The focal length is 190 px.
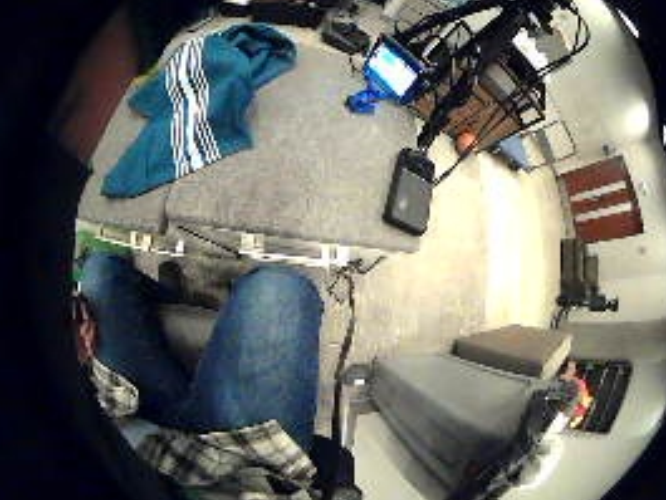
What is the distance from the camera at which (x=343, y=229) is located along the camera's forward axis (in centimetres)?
25.5

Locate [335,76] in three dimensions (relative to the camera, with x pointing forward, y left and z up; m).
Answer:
(0.293, 0.010, 0.346)

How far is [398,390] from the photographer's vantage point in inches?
22.71

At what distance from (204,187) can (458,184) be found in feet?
4.795

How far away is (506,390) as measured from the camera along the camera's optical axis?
36.2 cm

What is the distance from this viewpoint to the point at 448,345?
918 millimetres

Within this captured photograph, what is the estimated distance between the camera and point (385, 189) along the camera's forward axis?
0.283m

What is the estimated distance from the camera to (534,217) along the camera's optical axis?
4.397 feet

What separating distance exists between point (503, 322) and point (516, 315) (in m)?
0.230

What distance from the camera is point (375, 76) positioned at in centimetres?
30.4

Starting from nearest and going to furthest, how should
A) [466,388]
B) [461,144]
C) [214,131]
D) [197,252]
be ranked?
[214,131]
[466,388]
[197,252]
[461,144]

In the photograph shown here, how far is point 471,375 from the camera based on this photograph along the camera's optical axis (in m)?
0.536

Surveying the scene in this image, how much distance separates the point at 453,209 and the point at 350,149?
3.660 feet

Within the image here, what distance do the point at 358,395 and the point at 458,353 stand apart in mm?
640

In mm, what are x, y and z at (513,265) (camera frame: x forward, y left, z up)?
(1147, -1512, -137)

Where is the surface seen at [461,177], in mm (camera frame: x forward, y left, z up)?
(1156, -942, 556)

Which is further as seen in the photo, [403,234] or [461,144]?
[461,144]

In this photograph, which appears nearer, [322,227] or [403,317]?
[322,227]

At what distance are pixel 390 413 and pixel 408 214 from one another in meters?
0.774

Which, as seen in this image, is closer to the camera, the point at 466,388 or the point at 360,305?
the point at 466,388

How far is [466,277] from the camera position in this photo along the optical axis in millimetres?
1013

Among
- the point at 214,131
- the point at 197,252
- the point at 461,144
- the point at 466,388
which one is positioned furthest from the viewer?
the point at 461,144

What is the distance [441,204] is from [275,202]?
1146 mm
